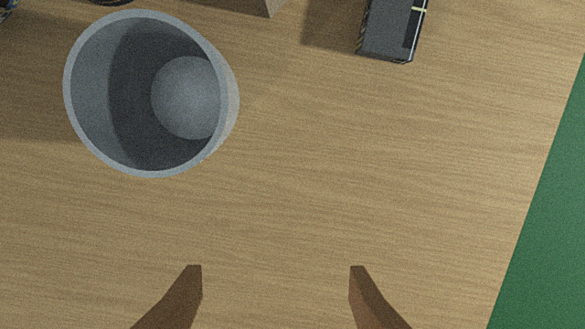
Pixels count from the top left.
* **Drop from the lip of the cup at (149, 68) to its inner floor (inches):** 3.1 inches
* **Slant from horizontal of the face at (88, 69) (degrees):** 89 deg
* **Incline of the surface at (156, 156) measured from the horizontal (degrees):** 86 deg
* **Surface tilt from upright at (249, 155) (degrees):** 90 deg
